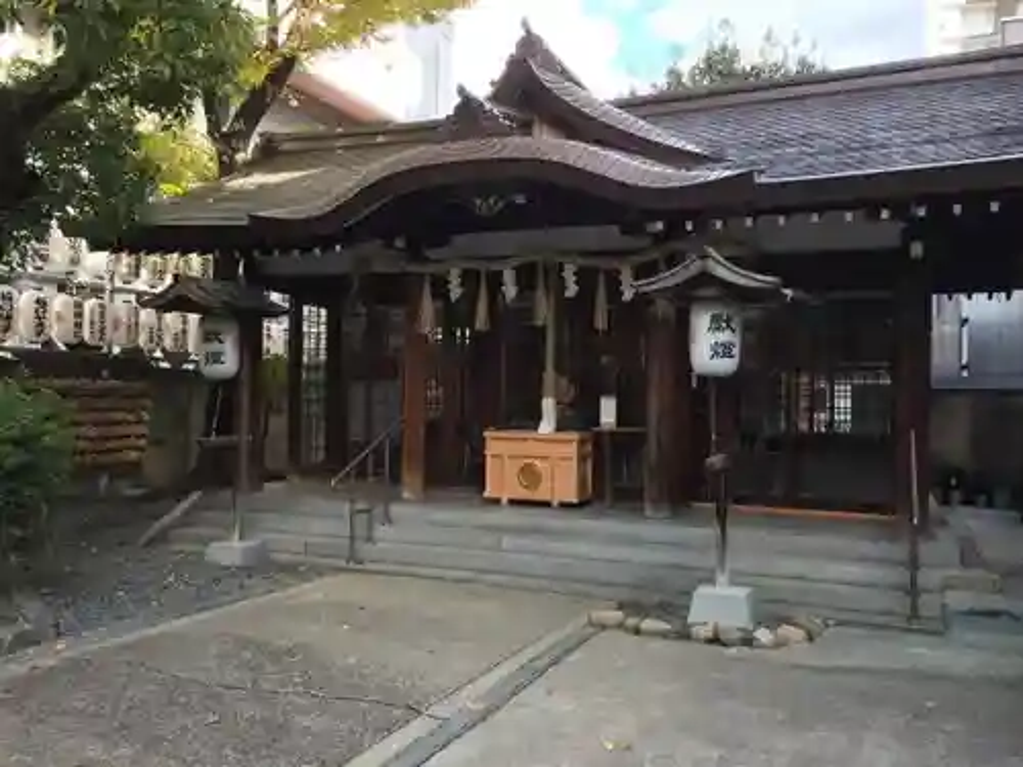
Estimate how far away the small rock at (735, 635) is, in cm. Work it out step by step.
Edges: (717, 634), (752, 634)
Actual span: about 25.1 cm
Span in the image = 752 - 717 = 35 px
Focal length: about 980 px
Distance = focal length * actual span / span in the image = 980 * 25.1 / 35 = 702.8 cm
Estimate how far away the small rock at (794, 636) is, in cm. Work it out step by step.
Edges: (775, 634), (808, 634)
Actual span: about 24.1 cm
Span in the image = 808 - 775 = 33 px
Distance = focal length * actual span / span in the image = 980 * 24.1 / 33 = 715.7 cm
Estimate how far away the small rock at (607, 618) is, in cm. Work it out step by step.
Edges: (588, 618), (625, 618)
Actual span: about 29.1 cm
Span in the image = 625 - 588 = 37 px
Distance = focal length * actual span / span in the image = 980 * 29.1 / 37 = 770.8 cm
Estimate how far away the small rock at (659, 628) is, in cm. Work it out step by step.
Edges: (638, 627), (674, 630)
Actual span: about 27.3 cm
Span in the image = sqrt((674 - 638)^2 + (630 - 627)^2) = 36 px
Distance = focal length * actual span / span in the image = 980 * 27.3 / 36 = 743.2 cm
